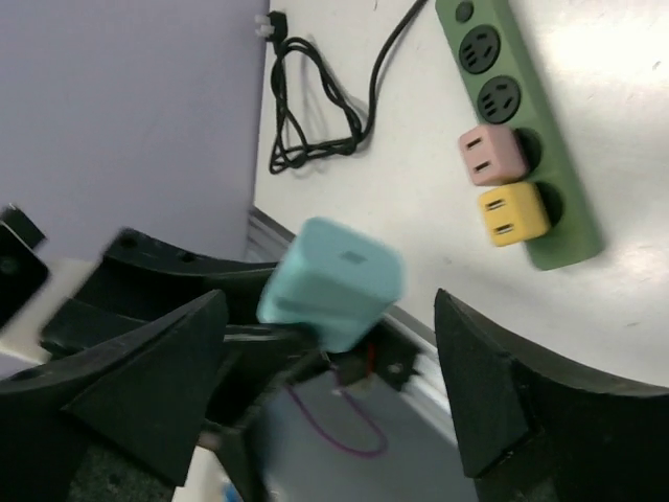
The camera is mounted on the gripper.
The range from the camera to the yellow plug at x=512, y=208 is 0.275 m.
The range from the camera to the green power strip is 0.315 m.
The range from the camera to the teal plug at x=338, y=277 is 0.148 m.
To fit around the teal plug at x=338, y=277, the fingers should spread 0.043 m.
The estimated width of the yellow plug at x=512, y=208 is 0.043 m.
